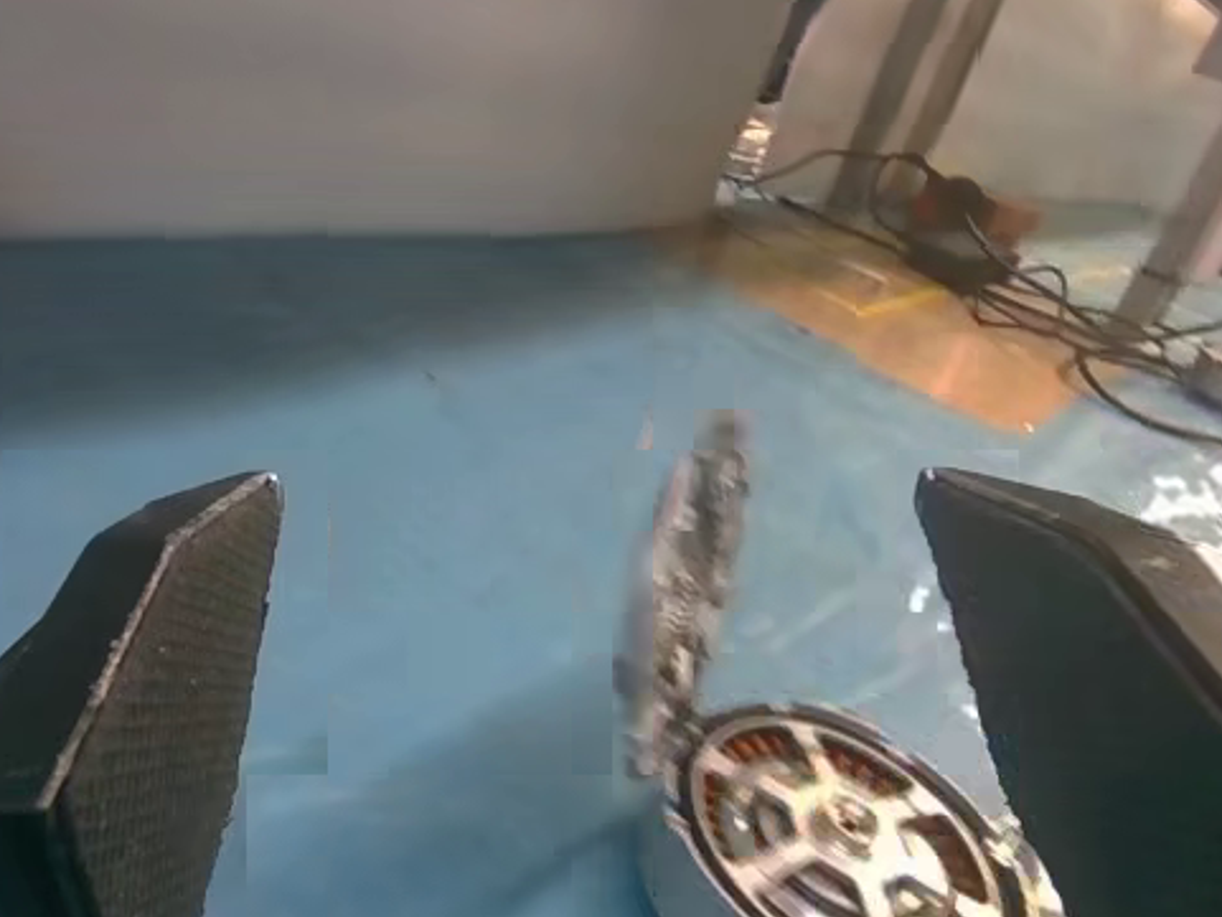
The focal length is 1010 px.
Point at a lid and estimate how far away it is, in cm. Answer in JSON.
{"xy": [684, 562], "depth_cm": 22.7}
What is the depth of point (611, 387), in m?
0.529
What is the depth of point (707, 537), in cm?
24.1
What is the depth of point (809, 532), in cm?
43.8
